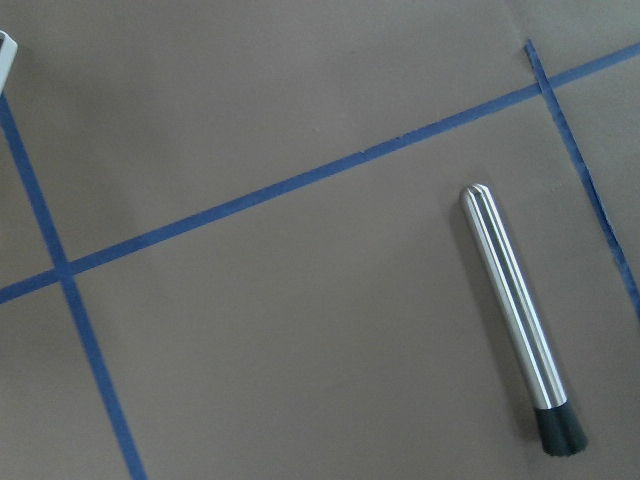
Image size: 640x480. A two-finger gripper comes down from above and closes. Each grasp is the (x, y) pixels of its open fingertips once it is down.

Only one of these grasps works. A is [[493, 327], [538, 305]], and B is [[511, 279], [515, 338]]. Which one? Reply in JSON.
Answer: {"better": "A", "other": "too_narrow"}

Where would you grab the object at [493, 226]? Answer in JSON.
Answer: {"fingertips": [[489, 330], [543, 306]]}

